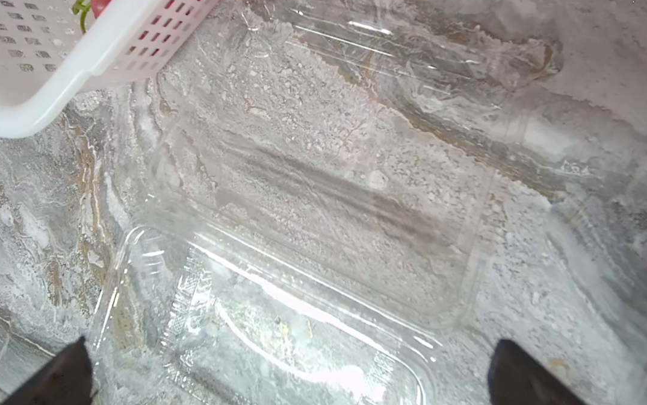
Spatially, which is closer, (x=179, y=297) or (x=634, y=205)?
(x=634, y=205)

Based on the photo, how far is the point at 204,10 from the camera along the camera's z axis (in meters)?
0.233

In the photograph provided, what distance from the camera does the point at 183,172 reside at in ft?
0.870

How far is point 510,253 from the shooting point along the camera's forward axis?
228 millimetres

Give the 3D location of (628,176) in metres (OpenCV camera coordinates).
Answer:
(0.145, -0.014, 0.213)

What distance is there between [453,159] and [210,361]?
190 mm

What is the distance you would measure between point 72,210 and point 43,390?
0.246 meters

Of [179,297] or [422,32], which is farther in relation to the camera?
[179,297]

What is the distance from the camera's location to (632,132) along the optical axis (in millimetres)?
210

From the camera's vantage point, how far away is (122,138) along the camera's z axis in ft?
0.897

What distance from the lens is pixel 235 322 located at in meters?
0.267

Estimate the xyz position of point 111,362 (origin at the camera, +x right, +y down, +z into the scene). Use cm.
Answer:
(-15.1, 10.3, 29.2)

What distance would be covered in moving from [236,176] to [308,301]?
0.084 m

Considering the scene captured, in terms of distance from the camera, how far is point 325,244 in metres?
0.249

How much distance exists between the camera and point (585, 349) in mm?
226

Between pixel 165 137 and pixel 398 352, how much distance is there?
0.623 feet

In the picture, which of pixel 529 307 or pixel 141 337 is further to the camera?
pixel 141 337
